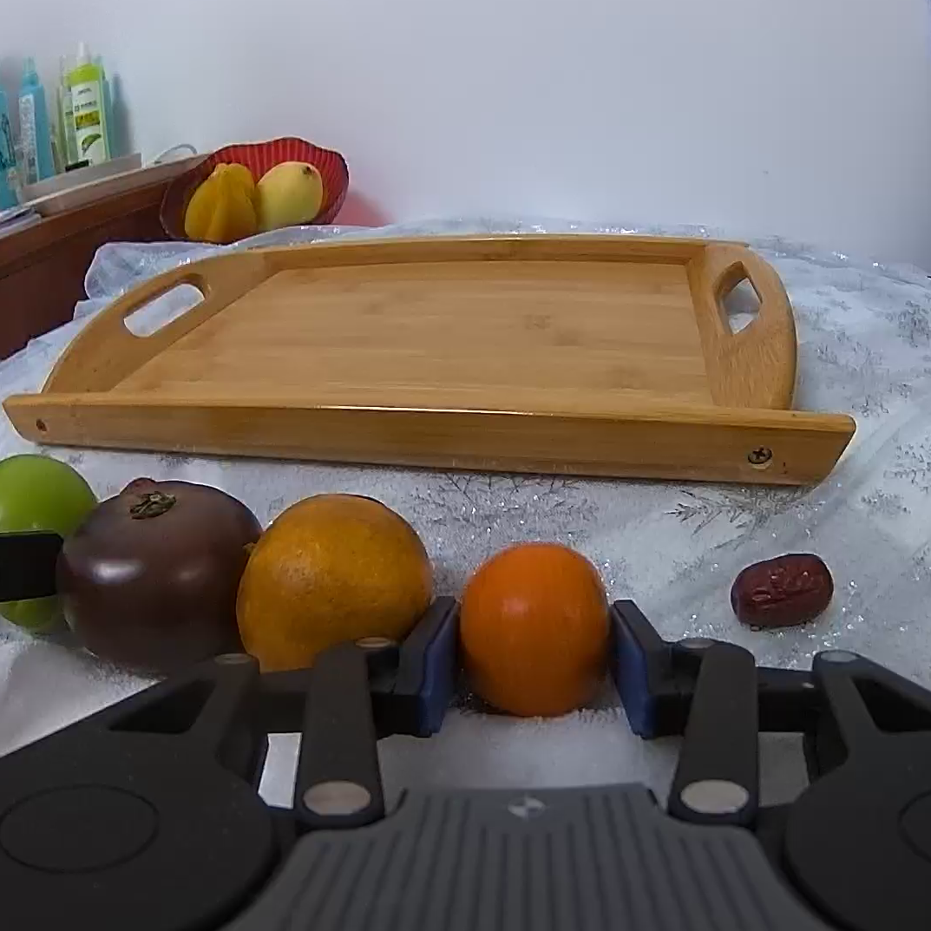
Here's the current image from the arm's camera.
To slide the apple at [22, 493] horizontally in the image until it touches the small orange at [534, 614], which way does the apple move, left or right?

Right.

If the arm picks up the small orange at [534, 614] and sets it down on the apple, is its sideways motion in the image rightward?

No.

